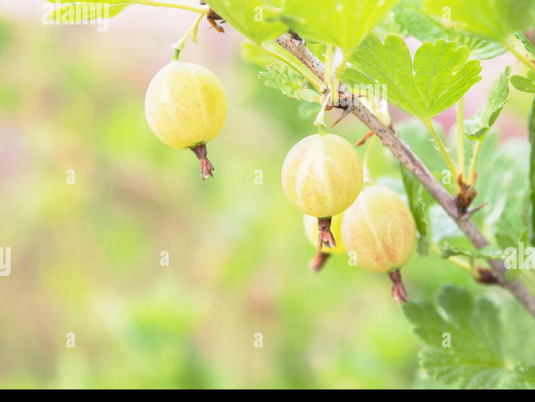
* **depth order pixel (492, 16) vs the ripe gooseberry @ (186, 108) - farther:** The ripe gooseberry @ (186, 108).
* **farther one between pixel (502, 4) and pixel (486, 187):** Pixel (486, 187).
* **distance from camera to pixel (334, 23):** 14.0 cm.
